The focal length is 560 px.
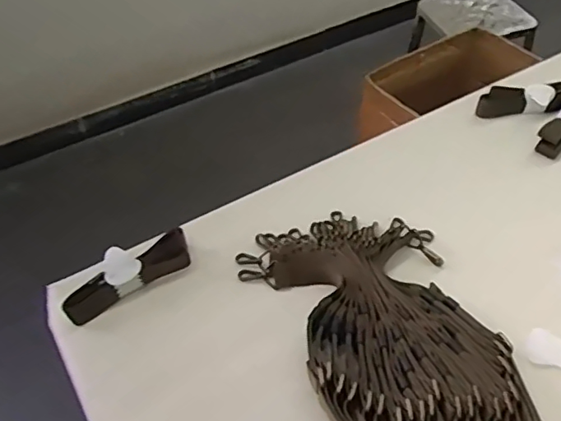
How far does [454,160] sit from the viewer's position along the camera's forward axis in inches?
38.01

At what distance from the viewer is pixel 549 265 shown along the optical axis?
32.37 inches

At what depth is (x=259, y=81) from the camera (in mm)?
2569

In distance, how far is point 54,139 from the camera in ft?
7.213

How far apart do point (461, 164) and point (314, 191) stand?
27.0 cm

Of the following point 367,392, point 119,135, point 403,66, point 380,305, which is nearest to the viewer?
point 367,392

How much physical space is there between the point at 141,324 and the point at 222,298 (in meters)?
0.116

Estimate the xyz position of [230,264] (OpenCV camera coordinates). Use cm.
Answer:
(-7.5, 8.1, 83.6)

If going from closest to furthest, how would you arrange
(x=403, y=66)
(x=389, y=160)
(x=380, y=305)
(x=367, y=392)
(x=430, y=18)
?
(x=367, y=392) < (x=380, y=305) < (x=389, y=160) < (x=403, y=66) < (x=430, y=18)

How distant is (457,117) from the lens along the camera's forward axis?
1047mm

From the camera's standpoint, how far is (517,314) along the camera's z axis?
0.760m

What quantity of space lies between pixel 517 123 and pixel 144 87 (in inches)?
64.99

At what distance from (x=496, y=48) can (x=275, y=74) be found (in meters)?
1.262

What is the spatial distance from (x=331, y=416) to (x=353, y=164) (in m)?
0.428

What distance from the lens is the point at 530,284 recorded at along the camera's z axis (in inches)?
31.22

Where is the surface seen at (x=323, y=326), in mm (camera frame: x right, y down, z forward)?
(56, 151, 724)

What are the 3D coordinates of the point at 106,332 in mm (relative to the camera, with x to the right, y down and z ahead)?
(-238, 167, 763)

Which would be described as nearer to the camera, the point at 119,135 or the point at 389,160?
the point at 389,160

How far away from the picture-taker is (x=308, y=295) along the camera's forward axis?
766mm

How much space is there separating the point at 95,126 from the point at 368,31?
1.312m

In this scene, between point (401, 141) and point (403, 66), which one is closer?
point (401, 141)

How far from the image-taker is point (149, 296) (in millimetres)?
797

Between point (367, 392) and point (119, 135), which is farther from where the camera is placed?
point (119, 135)
